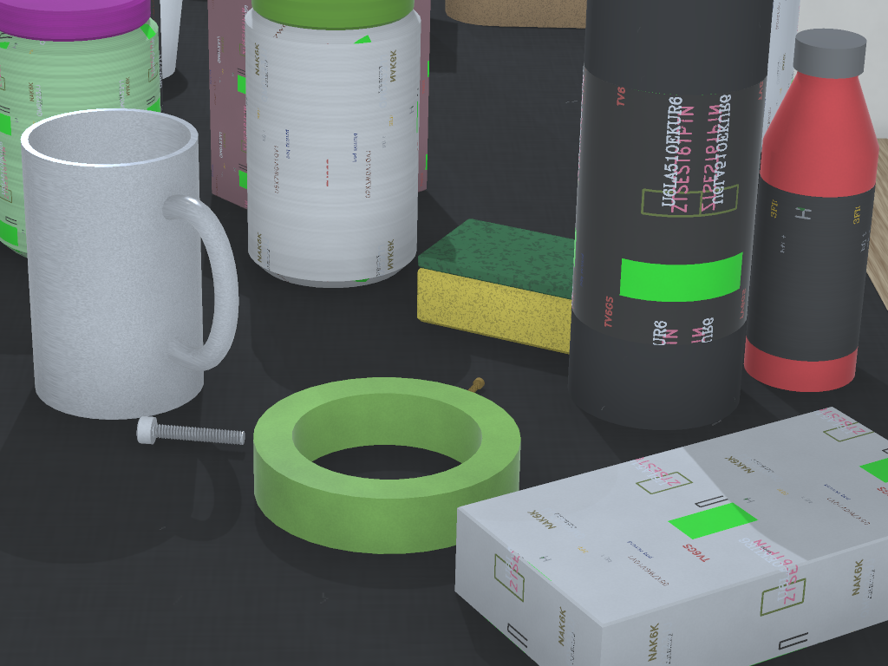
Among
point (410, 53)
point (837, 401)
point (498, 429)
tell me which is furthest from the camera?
point (410, 53)

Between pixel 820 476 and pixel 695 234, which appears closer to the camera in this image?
pixel 820 476

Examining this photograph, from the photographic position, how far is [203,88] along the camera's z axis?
4.493ft

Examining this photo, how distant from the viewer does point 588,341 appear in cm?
96.2

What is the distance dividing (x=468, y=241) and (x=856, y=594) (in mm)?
319

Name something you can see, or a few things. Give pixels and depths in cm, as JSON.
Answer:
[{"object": "mug", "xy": [121, 264], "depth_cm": 93.0}, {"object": "sponge", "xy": [499, 284], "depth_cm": 103.0}]

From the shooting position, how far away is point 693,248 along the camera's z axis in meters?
0.927

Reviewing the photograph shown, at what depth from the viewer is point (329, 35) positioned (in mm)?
1038

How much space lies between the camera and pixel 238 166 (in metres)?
1.179

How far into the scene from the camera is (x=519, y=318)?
1.032 meters

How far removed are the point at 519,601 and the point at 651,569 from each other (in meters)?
0.049

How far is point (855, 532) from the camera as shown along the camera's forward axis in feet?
2.652

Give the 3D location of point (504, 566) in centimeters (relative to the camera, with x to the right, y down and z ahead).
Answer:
(2.1, 8.3, 79.7)

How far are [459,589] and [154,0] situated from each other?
1.872ft

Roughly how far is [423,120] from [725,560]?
18.39 inches

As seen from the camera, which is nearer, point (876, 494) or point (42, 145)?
point (876, 494)

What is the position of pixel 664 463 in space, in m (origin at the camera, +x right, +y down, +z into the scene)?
(0.084, 0.050, 0.854)

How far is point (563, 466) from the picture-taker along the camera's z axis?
0.928 metres
